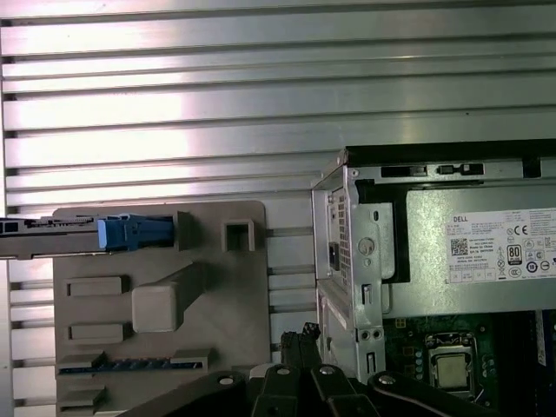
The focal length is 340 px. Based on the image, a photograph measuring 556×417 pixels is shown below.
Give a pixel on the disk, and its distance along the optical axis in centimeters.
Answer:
(135, 232), 23.0 centimeters

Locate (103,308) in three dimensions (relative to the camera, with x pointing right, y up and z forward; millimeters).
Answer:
(-177, -98, 346)

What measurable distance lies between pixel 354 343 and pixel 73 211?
30.2 cm

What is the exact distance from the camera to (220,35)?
0.365 metres

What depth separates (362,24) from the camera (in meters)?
0.368

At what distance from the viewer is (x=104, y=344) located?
1.133 ft

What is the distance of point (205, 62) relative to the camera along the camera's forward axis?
1.194ft

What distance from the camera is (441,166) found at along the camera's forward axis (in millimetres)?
196

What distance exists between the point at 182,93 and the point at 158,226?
0.528 feet

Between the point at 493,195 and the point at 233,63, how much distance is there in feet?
0.921

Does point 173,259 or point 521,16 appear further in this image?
point 521,16

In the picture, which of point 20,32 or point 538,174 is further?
point 20,32

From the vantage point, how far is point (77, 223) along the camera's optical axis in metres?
0.203

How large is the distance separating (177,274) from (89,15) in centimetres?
30.2

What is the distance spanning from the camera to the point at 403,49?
1.211 ft

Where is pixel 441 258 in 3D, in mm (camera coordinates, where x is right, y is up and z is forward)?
(98, -28, 204)

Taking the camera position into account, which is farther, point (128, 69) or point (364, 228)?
point (128, 69)

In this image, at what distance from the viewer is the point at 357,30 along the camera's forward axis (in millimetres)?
368
